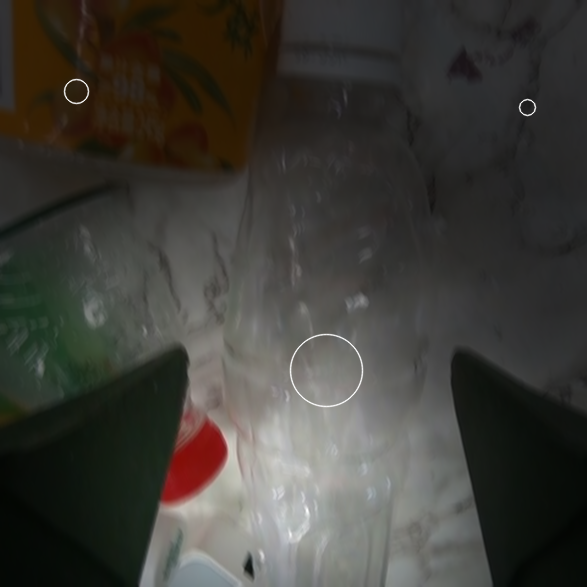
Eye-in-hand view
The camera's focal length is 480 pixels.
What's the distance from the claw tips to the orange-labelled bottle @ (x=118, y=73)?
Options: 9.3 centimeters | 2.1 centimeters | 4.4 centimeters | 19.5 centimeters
9.3 centimeters
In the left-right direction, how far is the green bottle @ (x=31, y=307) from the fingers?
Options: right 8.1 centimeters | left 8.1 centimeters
left 8.1 centimeters
